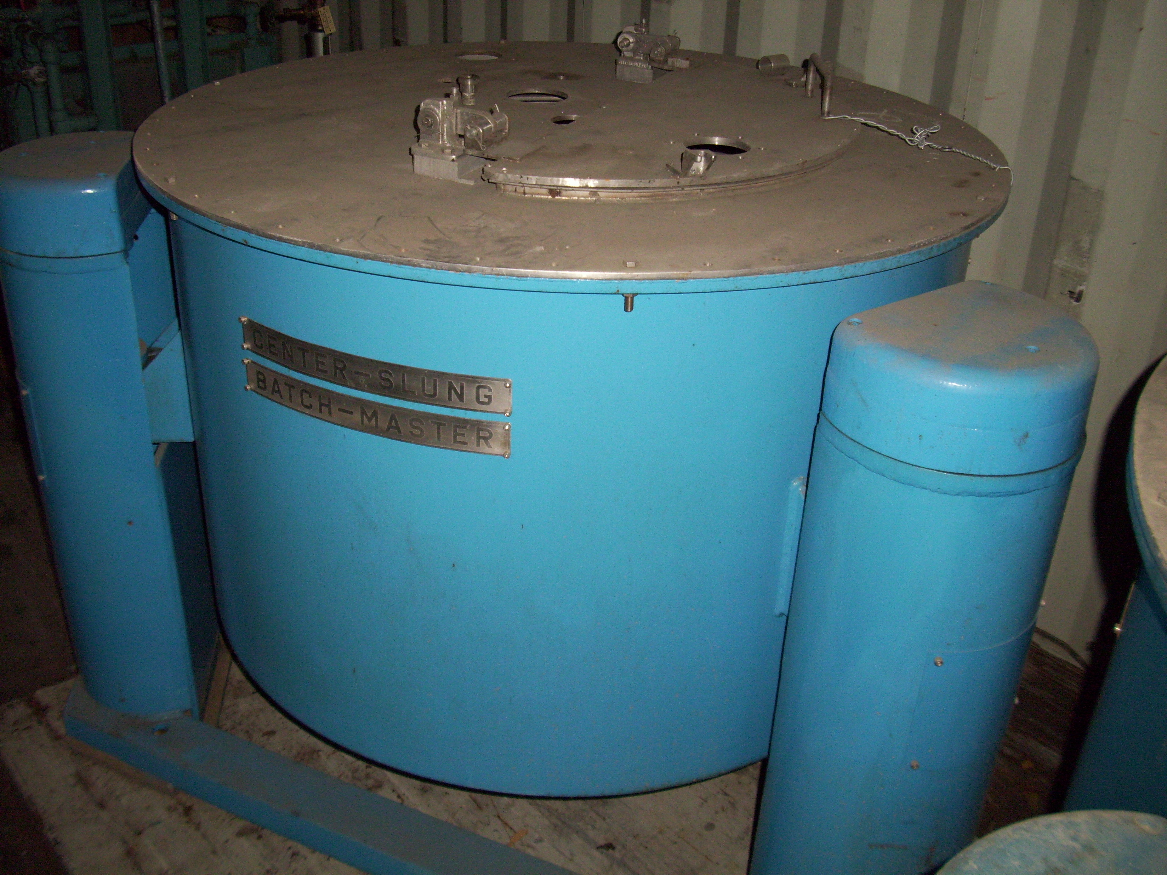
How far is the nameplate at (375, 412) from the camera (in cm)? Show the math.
Edge pixels: (246, 380), (509, 445)
Actual span ≈ 32.2 cm
Apparent span = √((509 − 246)² + (445 − 380)²) = 271 px
Focal length ≈ 1150 px
Distance = focal length × actual span / apparent span = 1150 × 32.2 / 271 = 136.6 cm
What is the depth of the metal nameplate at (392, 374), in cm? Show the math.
Edge pixels: (243, 340), (511, 402)
Actual span ≈ 32.0 cm
Apparent span = √((511 − 243)² + (402 − 340)²) = 275 px
Distance = focal length × actual span / apparent span = 1150 × 32.0 / 275 = 133.8 cm
